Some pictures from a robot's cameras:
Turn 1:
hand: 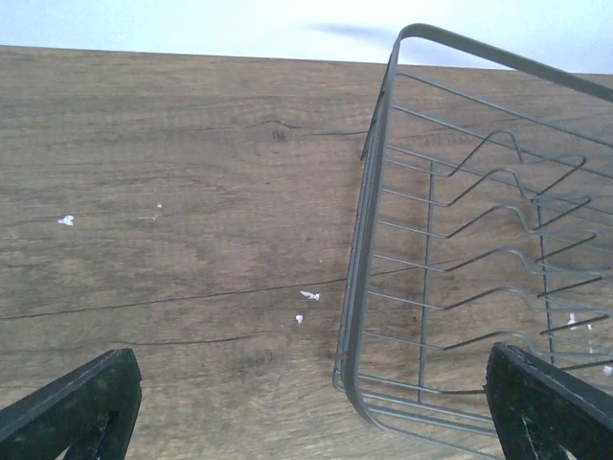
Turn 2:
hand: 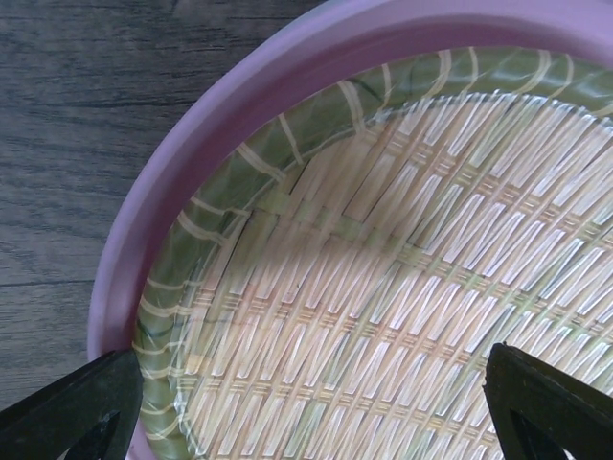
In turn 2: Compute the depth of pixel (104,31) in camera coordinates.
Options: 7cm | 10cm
10cm
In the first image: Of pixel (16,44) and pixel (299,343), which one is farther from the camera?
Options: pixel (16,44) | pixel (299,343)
pixel (16,44)
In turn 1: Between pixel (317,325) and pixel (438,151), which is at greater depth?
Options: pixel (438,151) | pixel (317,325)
pixel (438,151)
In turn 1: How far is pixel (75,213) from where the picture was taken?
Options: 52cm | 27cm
27cm
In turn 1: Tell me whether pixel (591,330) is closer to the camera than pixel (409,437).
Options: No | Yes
No
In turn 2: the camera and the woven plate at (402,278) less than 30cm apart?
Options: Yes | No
Yes
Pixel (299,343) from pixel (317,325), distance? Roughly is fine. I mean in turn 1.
2cm
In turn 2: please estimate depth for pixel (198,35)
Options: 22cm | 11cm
11cm
